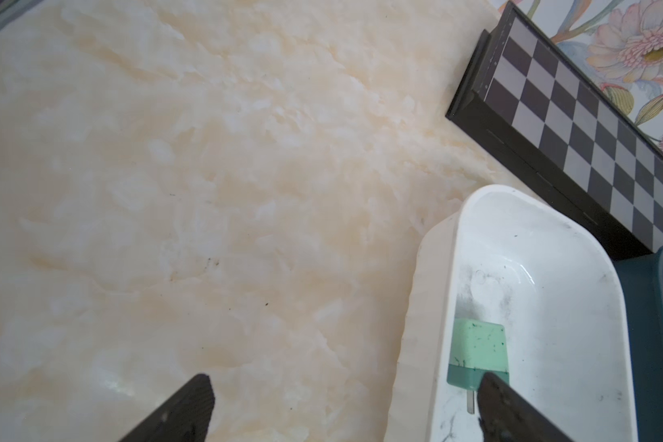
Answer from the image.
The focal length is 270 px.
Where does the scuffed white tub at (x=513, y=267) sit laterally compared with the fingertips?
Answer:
Right 0.163 metres
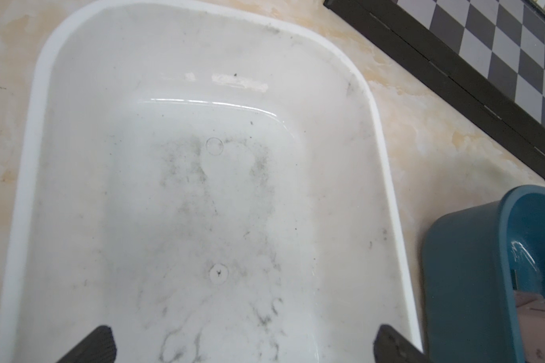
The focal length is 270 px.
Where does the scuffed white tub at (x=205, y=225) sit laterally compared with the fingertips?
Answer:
Left 0.026 metres
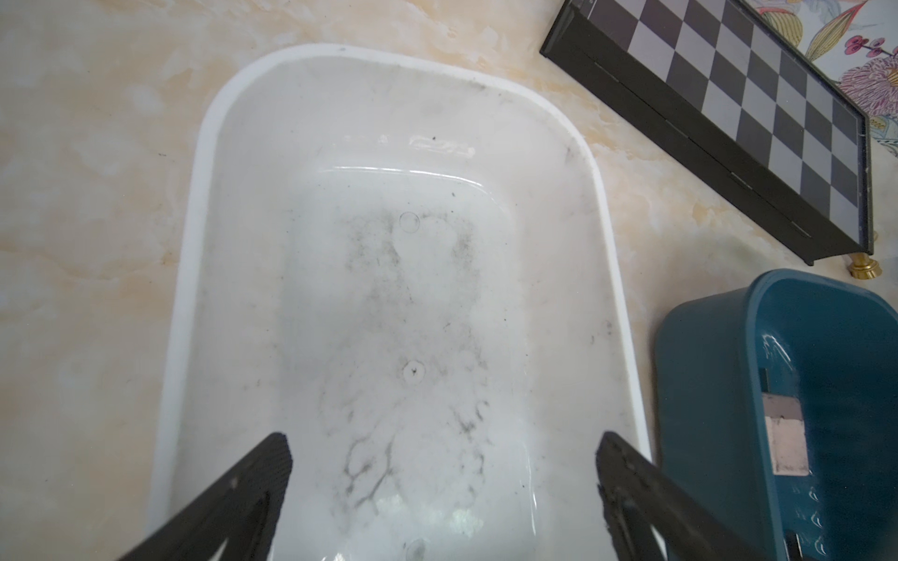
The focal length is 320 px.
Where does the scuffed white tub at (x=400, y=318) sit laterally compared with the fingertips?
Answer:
Left 0.025 metres
